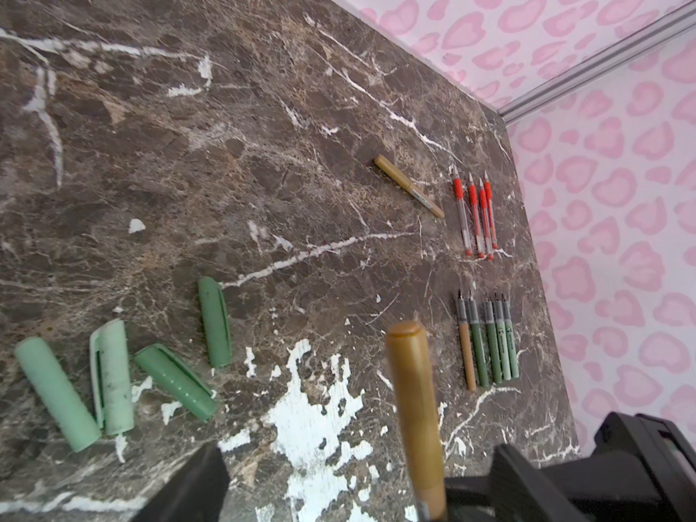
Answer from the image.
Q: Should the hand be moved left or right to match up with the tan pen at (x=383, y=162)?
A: right
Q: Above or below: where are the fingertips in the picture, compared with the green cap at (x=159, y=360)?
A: below
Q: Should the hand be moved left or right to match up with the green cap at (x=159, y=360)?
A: left
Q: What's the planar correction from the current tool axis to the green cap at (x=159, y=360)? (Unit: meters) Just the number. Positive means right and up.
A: -0.116, -0.062
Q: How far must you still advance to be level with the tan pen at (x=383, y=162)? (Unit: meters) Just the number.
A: 0.365
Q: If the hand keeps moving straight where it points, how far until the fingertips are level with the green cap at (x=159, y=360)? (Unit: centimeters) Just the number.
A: 11.0
